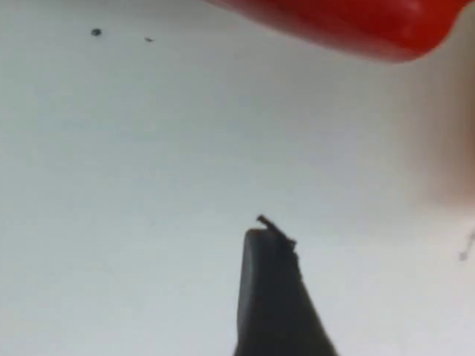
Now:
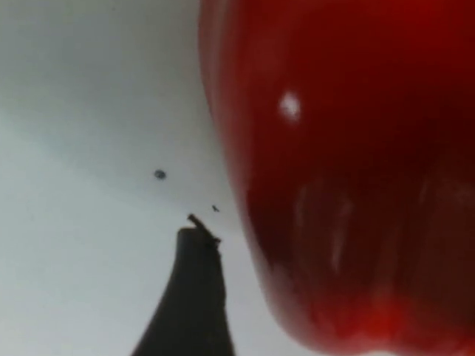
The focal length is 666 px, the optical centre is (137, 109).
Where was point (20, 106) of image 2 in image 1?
out of view
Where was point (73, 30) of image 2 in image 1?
out of view
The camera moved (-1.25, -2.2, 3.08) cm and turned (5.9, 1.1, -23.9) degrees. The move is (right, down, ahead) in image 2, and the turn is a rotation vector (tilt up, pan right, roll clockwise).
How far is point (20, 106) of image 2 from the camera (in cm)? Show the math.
In image 1: out of view, so can't triangulate
Depth ≈ 16.3 cm
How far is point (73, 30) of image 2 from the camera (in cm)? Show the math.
In image 1: out of view, so can't triangulate
Depth ≈ 16.3 cm
